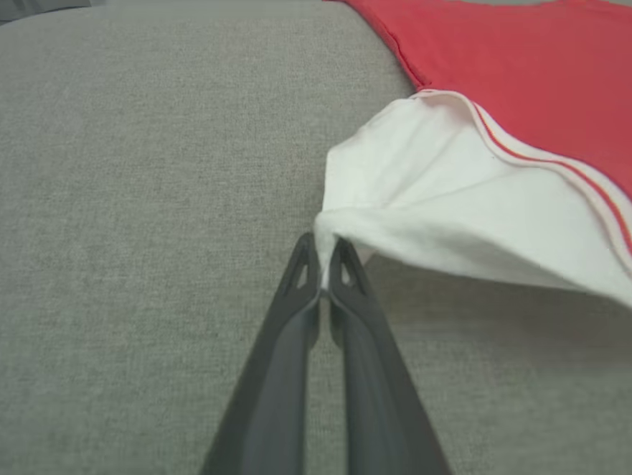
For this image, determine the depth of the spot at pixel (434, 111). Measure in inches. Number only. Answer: 7.5
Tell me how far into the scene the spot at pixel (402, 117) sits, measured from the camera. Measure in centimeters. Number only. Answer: 18.6
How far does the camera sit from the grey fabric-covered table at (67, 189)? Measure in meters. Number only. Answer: 0.170
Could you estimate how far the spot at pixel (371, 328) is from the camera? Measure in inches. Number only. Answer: 2.8
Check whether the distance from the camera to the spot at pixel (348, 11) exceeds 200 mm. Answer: yes
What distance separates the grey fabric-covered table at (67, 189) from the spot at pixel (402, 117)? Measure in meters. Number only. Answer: 0.177
